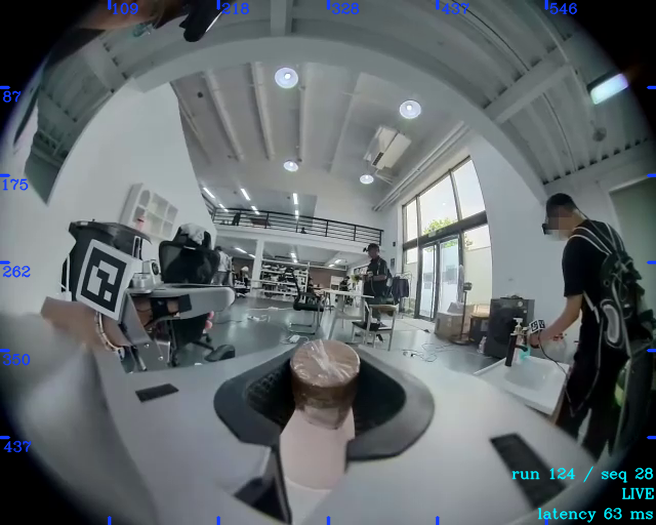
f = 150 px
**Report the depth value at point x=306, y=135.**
4.95 m, roughly.

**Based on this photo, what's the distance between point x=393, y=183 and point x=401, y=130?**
It's about 2.30 m.

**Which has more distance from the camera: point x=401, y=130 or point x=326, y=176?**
Probably point x=326, y=176.

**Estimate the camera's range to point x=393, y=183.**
I'd estimate 5.90 m.

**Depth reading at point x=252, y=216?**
6.48 m from the camera.

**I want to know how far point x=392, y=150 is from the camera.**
About 4.20 m from the camera.

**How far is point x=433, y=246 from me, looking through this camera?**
Roughly 4.53 m from the viewpoint.

